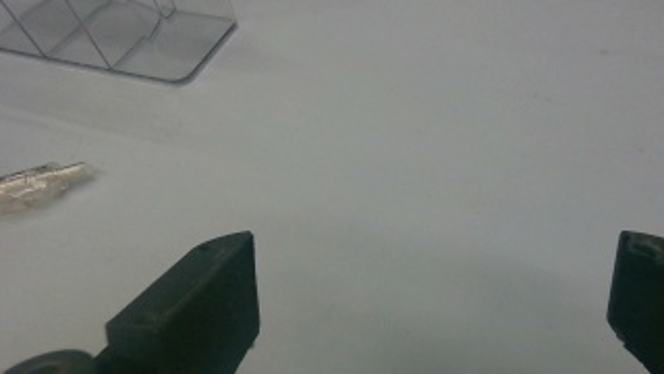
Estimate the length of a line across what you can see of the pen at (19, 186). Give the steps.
Actual size ~ 1.5 cm
Edge pixels: (16, 172), (25, 208)
Apparent size = sqrt((25 - 16)**2 + (208 - 172)**2) = 37 px
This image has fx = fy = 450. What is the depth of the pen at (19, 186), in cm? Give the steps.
Distance from the camera = focal length * actual size / apparent size = 450 * 1.5 / 37 = 18.2 cm
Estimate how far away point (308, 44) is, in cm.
24.1
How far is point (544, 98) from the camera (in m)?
0.211
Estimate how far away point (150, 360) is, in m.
0.061
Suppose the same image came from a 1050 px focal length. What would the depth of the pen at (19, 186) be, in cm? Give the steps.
Distance from the camera = focal length * actual size / apparent size = 1050 * 1.5 / 37 = 42.6 cm
